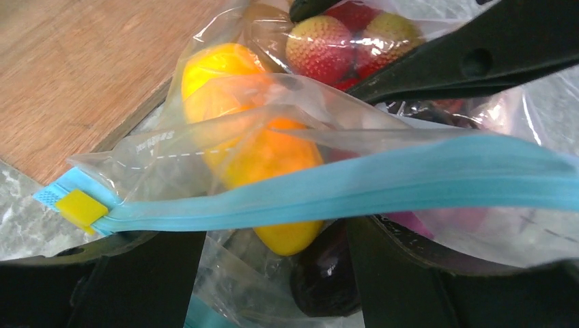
What is the Euclidean distance from the gripper fingertips to the purple eggplant?
Options: 2.8 cm | 12.4 cm | 7.6 cm | 4.6 cm
Answer: 4.6 cm
